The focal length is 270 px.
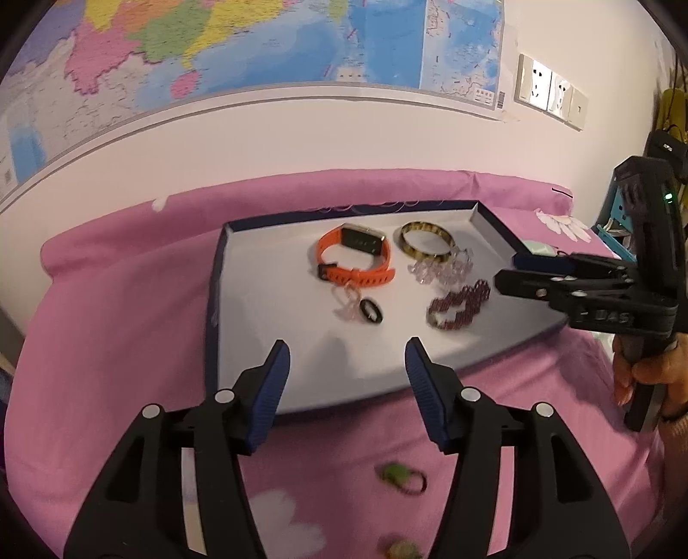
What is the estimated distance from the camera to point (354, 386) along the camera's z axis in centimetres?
16.0

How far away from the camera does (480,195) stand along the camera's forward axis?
14.17 inches

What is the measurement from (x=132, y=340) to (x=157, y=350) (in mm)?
32

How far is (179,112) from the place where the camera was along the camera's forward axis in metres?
0.207

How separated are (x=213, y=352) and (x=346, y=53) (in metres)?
0.313

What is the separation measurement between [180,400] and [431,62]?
16.66 inches

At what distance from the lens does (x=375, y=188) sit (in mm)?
318

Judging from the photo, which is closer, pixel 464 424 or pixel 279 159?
pixel 464 424

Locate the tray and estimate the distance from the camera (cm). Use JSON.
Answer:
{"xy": [241, 301], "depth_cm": 20.0}

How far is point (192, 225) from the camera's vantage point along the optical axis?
0.901 feet

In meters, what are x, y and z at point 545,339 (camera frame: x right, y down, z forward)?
(0.178, 0.056, 0.184)

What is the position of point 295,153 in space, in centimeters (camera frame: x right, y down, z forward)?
(-6.1, -14.6, 28.5)

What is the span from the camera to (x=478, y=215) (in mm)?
296

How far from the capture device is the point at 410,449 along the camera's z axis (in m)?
0.130

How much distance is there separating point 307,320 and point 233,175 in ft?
0.676

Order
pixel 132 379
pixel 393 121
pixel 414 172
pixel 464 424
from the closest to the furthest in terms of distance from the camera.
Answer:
pixel 464 424
pixel 132 379
pixel 393 121
pixel 414 172

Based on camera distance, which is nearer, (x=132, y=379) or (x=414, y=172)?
(x=132, y=379)

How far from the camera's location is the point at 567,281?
0.119 meters
